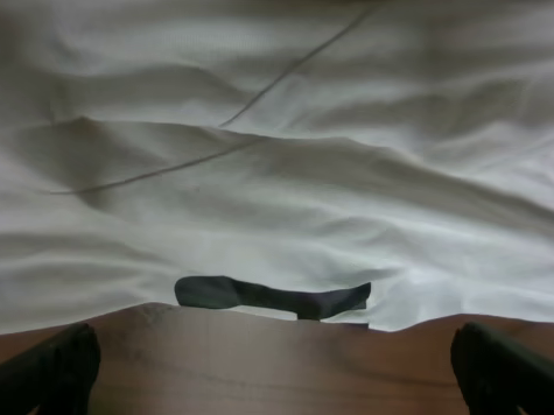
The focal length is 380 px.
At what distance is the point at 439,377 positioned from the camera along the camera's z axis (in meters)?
0.23

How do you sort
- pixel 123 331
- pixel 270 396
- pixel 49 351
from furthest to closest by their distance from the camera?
1. pixel 270 396
2. pixel 123 331
3. pixel 49 351

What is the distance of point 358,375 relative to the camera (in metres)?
0.23

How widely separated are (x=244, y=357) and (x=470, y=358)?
141mm

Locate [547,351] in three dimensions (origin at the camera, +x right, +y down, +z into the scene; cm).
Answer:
(16.8, 9.0, 23.3)

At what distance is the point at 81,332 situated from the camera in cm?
8.8

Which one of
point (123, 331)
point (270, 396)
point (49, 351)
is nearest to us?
point (49, 351)

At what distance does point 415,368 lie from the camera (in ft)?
0.75

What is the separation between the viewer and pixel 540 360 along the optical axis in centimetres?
7.1

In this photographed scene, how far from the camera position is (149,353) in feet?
0.64

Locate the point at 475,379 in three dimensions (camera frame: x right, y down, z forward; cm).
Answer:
(4.5, 3.9, 8.5)

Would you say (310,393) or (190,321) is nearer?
(190,321)

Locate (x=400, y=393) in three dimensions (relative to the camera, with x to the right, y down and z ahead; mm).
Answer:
(79, 118, 239)

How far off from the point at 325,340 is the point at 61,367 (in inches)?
5.95

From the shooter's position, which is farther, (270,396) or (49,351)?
(270,396)

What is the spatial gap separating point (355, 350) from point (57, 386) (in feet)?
0.55

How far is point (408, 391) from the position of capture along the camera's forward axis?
0.784ft

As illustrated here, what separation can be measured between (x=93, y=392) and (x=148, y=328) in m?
0.06

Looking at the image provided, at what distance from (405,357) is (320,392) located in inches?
2.18

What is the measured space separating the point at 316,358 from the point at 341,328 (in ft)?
0.09

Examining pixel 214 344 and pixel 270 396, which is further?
pixel 270 396

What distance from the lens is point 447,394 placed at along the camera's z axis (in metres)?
0.25

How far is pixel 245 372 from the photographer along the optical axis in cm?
21.1
